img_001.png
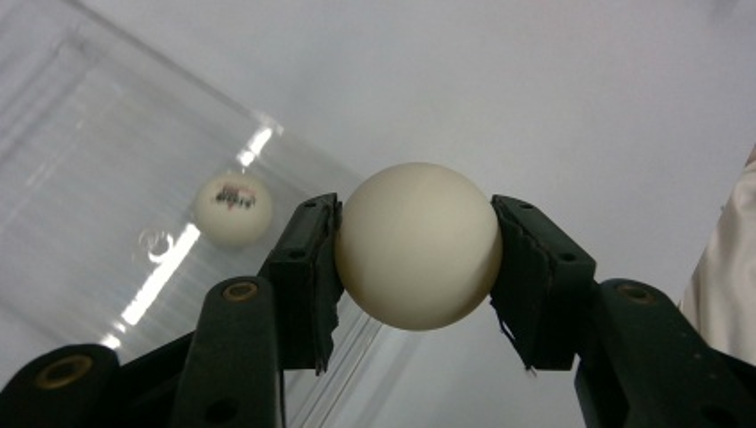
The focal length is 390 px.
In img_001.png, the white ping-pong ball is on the left.
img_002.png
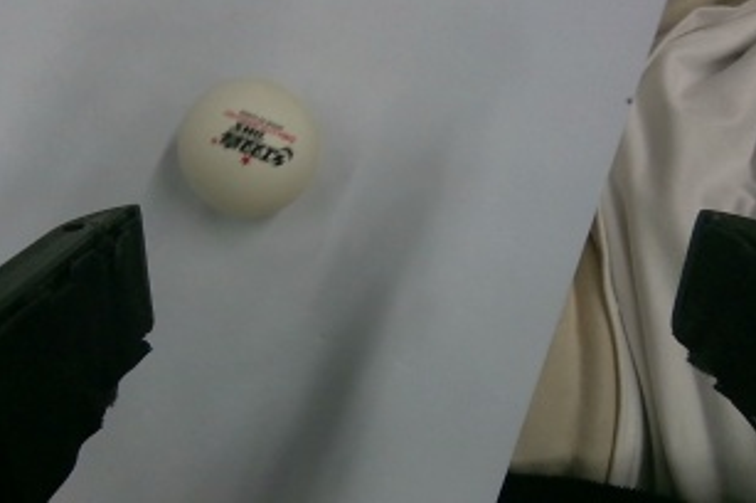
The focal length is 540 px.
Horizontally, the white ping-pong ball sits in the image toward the left.
